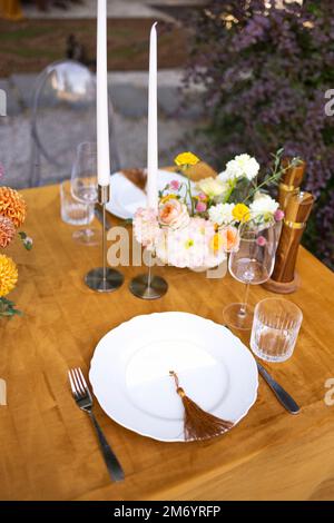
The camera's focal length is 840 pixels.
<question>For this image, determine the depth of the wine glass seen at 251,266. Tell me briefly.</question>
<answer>Looks like 1.40 m.</answer>
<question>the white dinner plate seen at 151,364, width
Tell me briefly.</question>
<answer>It's about 0.26 m across.</answer>
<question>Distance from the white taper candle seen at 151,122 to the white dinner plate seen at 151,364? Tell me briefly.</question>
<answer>They're about 0.37 m apart.</answer>
